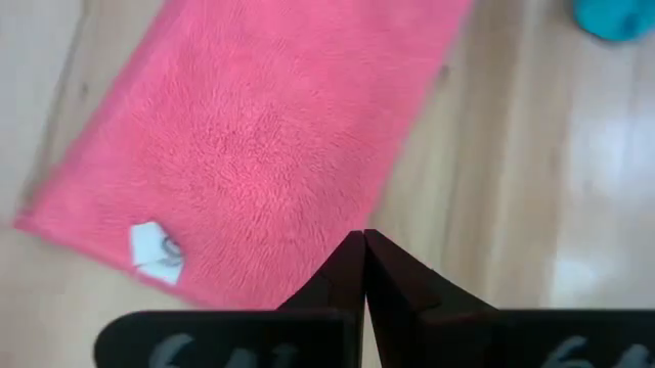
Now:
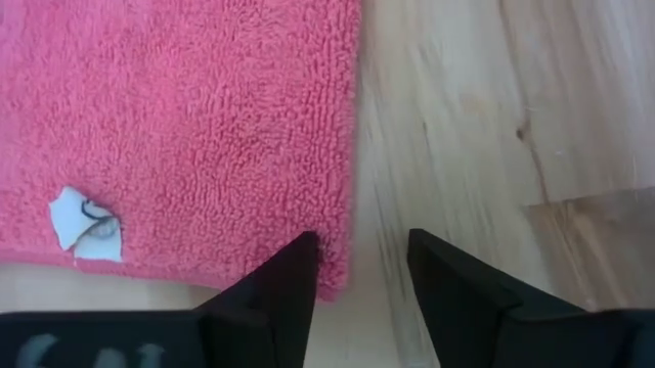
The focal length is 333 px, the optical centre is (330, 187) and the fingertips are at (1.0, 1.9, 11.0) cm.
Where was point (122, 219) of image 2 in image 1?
[186, 258]
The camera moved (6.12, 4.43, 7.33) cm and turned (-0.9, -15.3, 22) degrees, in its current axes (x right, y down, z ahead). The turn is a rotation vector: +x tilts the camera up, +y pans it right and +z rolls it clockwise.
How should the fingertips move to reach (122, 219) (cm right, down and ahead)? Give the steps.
Same point in image 1: (186, 258)
Lens distortion: small
Without the rotation = (186, 258) rotated by (0.9, 15.3, -22) degrees = (314, 278)
Shift in x = 314 − 122 = 192 px
Pixels from centre = 314 − 330 = -16 px
Depth = (focal length × move right − pixels from centre × move ahead) / shift = (333 × 6.12 − (-16) × 7.33) / 192 = (2037.96 − (-117.28)) / 192 = 2155.24 / 192 = 11.2 cm
Right of the camera = (x − centre x) × depth / focal length = (122 − 330) × 11.2 / 333 = -7.0 cm
Down from the camera = (y − centre y) × depth / focal length = (219 − 187) × 11.2 / 333 = 1.1 cm
From the fingertips = (right, down, depth) − fingertips = (-7.0, 1.1, 11.2) − (1.0, 1.9, 11.0) = (-8.0, -0.8, 0.2) cm
Between the fingers? no
